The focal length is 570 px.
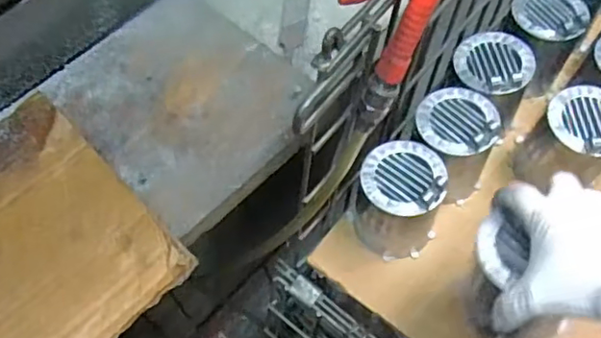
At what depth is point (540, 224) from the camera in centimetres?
43.0

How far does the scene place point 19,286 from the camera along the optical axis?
0.377 m

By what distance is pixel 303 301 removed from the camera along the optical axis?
69.6cm

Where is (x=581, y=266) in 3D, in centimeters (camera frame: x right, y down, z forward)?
(18.8, 6.6, 39.5)

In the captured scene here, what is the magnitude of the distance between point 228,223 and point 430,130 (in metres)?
0.365

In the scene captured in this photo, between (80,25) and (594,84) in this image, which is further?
(594,84)

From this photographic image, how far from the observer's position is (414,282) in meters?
0.654

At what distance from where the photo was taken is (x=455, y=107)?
2.093 feet

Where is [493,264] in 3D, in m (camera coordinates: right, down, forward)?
(0.154, 0.076, 0.465)

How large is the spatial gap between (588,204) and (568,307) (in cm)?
8.6

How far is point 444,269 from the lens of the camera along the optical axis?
25.89 inches

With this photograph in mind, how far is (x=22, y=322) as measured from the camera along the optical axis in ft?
1.200

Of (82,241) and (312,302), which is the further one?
(312,302)

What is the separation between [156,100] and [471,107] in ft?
1.147

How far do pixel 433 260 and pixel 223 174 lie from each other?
1.088 feet

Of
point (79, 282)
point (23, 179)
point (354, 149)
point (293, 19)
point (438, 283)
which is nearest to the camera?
point (79, 282)

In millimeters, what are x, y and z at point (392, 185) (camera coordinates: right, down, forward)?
(93, 17, 588)

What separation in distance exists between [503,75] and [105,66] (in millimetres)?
424

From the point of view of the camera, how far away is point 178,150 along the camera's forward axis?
43.7 centimetres

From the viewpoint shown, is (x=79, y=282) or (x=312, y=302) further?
(x=312, y=302)

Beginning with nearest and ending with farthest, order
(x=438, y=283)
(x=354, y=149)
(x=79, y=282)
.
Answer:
(x=79, y=282) → (x=354, y=149) → (x=438, y=283)

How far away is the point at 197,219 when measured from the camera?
1.353ft

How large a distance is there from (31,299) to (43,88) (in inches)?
7.37
